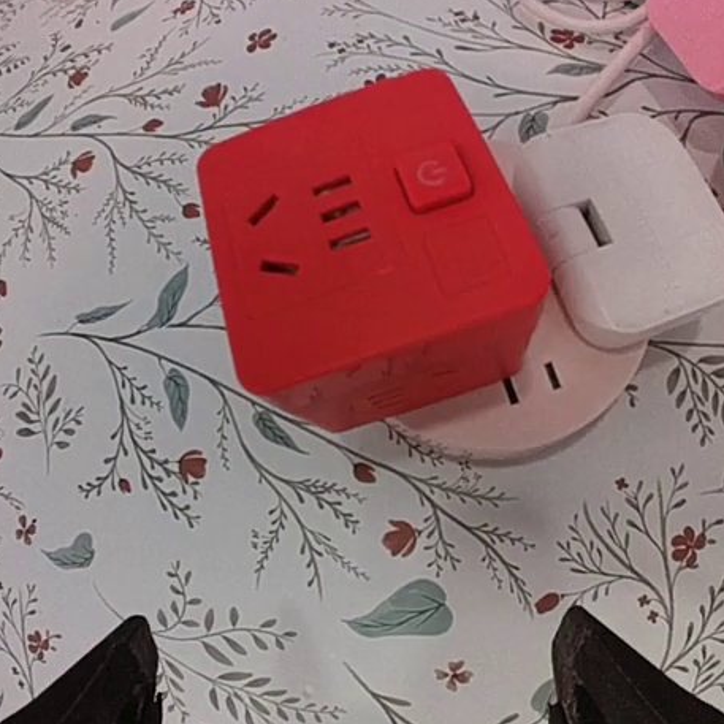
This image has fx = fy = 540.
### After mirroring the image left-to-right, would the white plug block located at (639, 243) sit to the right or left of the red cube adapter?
left

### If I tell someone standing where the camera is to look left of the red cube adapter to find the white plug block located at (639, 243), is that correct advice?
no

